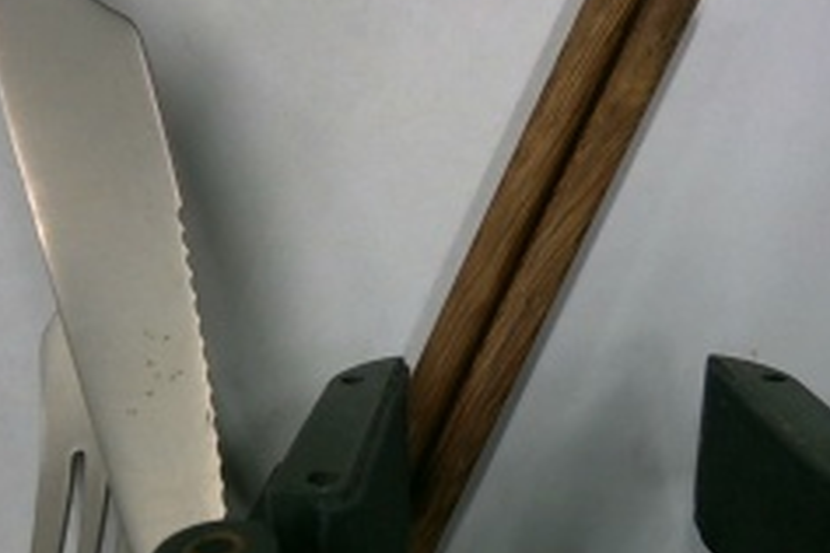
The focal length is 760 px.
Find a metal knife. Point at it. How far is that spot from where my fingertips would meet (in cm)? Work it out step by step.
Where the fingertips would meet: at (562, 408), depth ~ 11.2 cm
Metal knife: at (68, 61), depth ~ 9.9 cm
Forward = object depth - fingertip depth = 9.9 - 11.2 = -1.3 cm
Right of the fingertips ~ -6.6 cm
Down from the fingertips ~ -4.6 cm
Distance = sqrt(forward**2 + right**2 + down**2) = sqrt((-1.3)**2 + (-6.6)**2 + (-4.6)**2) = 8.1 cm
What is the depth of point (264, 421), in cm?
11.4
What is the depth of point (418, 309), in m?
0.114
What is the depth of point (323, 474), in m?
0.071
